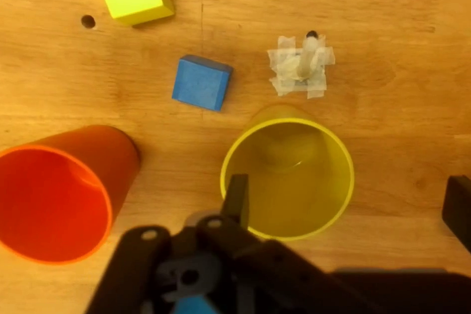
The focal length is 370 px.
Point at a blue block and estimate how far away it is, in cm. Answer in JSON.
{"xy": [203, 76], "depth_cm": 24.7}
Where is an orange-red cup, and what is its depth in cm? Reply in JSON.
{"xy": [54, 183], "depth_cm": 27.4}
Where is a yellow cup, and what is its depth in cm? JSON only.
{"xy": [291, 155], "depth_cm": 29.8}
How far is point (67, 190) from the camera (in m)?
0.281
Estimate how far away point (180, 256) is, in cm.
11.0
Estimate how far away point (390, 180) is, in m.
0.309
